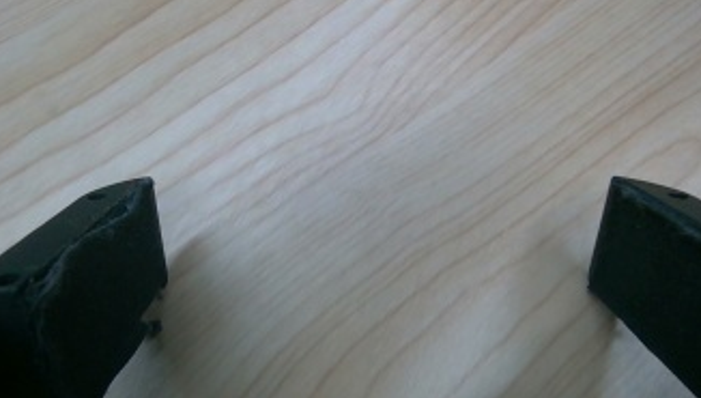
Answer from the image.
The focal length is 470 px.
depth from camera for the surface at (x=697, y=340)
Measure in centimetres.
I'd estimate 6.7 cm.
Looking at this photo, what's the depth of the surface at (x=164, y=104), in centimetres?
Its depth is about 11.3 cm.
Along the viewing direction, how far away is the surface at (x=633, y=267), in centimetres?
Its depth is about 7.8 cm.
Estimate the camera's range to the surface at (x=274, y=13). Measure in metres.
The surface at (x=274, y=13) sits about 0.126 m away.
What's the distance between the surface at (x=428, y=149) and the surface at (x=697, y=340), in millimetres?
~62 mm
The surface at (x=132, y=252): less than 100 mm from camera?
yes
